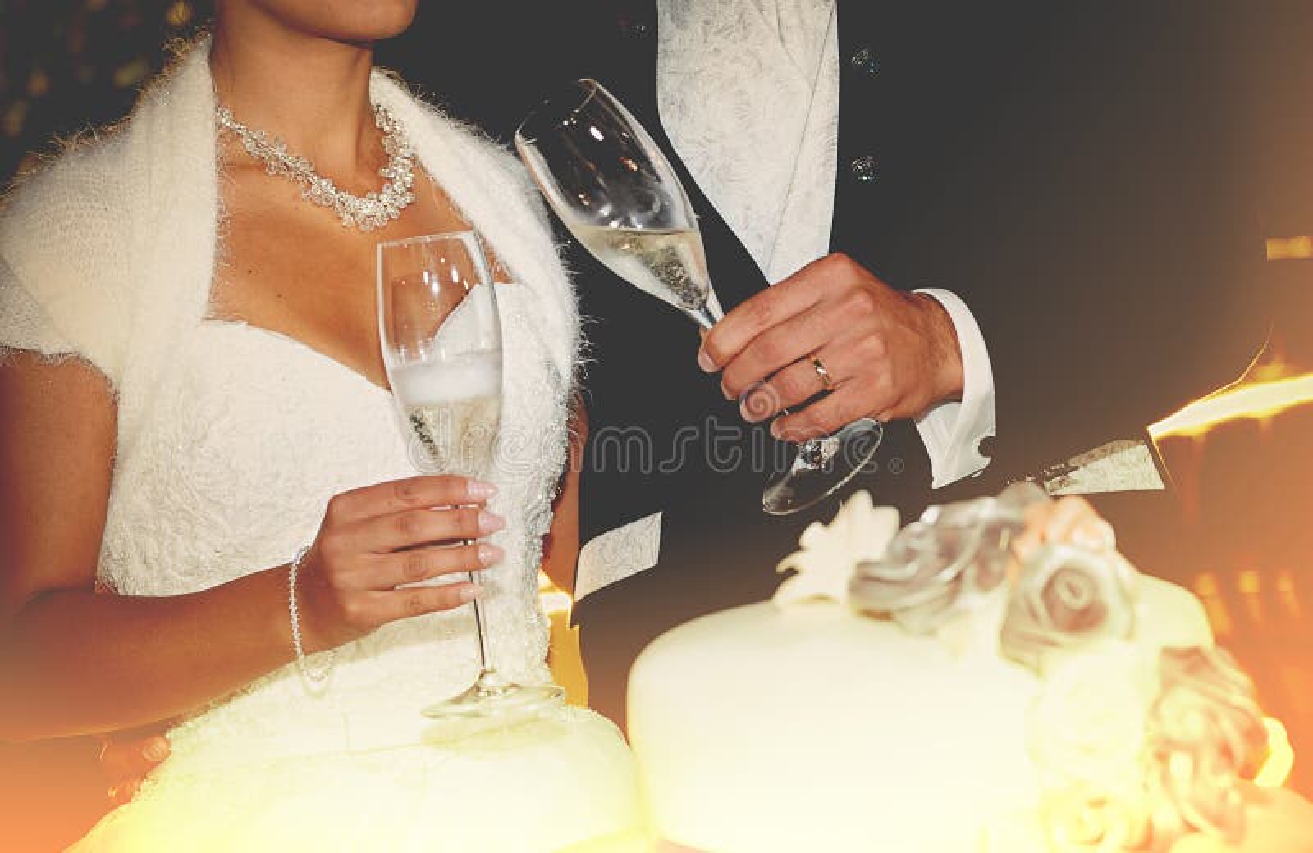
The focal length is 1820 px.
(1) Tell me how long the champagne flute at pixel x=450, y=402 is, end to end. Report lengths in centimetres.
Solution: approx. 19.2 cm
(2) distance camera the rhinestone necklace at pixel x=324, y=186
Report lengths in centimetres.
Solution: approx. 98.9 cm
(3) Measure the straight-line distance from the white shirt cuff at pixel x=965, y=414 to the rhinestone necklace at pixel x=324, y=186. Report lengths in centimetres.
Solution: approx. 36.5 cm
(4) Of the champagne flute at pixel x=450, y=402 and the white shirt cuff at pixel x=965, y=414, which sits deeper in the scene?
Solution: the white shirt cuff
